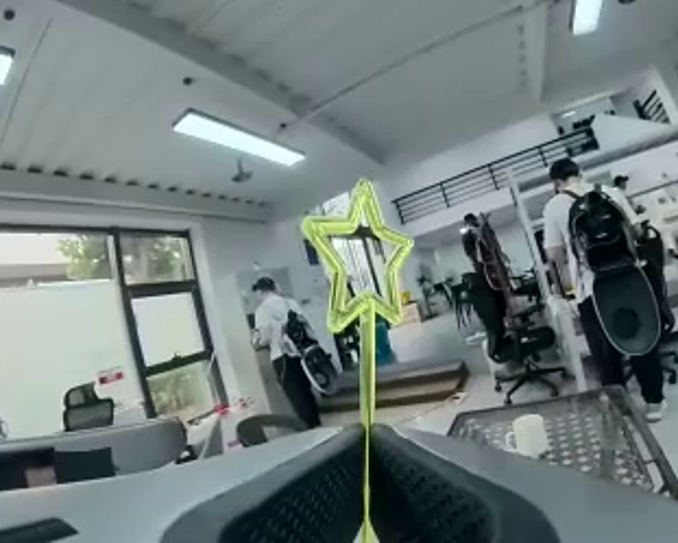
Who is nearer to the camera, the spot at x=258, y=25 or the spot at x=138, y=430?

The spot at x=138, y=430

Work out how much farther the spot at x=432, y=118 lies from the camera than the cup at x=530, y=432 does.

2.49 m

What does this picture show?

A gripper holds up a yellow-green star on a stick in an office where people with backpacks are standing around.

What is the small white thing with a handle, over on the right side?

It is a white mug.

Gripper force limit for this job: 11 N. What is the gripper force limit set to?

11 N

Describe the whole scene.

This is a bright, white-walled office with large windows on the left, ceiling lights and a railed upper level. Several people stand around the room, some wearing backpacks, near office chairs and desks. In front, a dark gripper holds a yellow-green star-shaped wand upright, with a mug on a dark mesh surface to the right.

